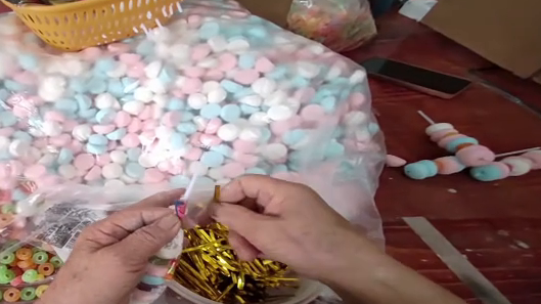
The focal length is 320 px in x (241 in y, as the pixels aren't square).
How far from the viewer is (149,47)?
391 millimetres

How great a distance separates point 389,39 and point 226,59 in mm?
589

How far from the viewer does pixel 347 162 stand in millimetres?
410

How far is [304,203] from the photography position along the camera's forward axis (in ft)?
0.771

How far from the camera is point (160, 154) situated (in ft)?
1.272

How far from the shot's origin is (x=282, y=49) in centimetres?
47.4

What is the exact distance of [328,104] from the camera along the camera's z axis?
462mm

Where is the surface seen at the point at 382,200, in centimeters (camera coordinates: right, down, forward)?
(12.3, 8.1, 49.9)

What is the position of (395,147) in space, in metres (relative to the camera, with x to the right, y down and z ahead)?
(0.155, -0.003, 0.596)

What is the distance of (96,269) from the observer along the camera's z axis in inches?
6.43

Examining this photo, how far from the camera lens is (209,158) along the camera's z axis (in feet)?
1.367

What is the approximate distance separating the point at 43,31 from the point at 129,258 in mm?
359

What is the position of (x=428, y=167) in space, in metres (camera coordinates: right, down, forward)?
(0.175, 0.032, 0.540)

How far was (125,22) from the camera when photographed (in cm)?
34.8

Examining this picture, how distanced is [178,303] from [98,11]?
0.389 meters

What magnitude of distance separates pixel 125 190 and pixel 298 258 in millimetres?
230
